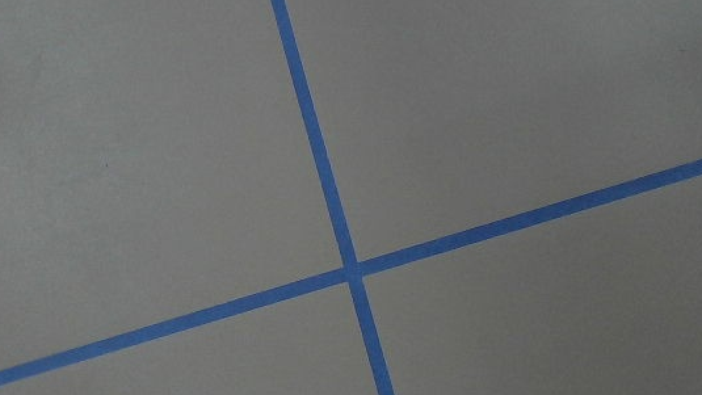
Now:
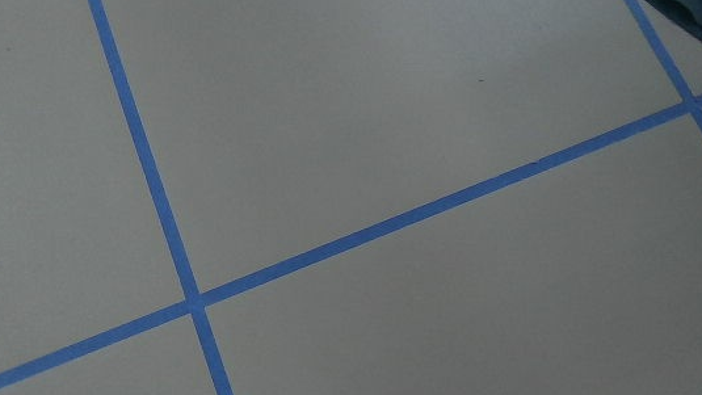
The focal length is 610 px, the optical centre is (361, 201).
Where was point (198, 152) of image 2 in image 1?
[363, 115]
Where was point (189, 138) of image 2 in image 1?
[354, 99]
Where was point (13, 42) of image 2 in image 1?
out of view
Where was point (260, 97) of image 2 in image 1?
[430, 59]
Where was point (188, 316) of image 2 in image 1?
[345, 284]
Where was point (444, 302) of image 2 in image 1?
[622, 297]
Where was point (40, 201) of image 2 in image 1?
[204, 155]
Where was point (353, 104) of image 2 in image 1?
[532, 71]
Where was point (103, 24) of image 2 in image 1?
out of view
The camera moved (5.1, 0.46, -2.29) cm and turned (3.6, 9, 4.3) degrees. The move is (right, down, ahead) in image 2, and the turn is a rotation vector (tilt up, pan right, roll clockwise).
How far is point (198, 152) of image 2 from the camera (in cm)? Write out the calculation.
In image 1: (363, 115)
Lens distortion: small
Without the rotation = (363, 115) rotated by (-3.6, -9, -4.3) degrees = (262, 157)
Disparity in x = 262 - 198 = 64 px
Pixels from centre = 262 - 361 = -99 px
Depth = (focal length * move right - pixels from centre * move ahead) / disparity = (610 * 5.1 - (-99) * (-2.29)) / 64 = (3111 - 226.71) / 64 = 2884.29 / 64 = 45.1 cm
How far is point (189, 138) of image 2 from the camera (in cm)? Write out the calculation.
In image 1: (354, 99)
Lens distortion: small
Without the rotation = (354, 99) rotated by (-3.6, -9, -4.3) degrees = (251, 141)
Disparity in x = 251 - 189 = 62 px
Pixels from centre = 251 - 361 = -110 px
Depth = (focal length * move right - pixels from centre * move ahead) / disparity = (610 * 5.1 - (-110) * (-2.29)) / 62 = (3111 - 251.9) / 62 = 2859.1 / 62 = 46.1 cm
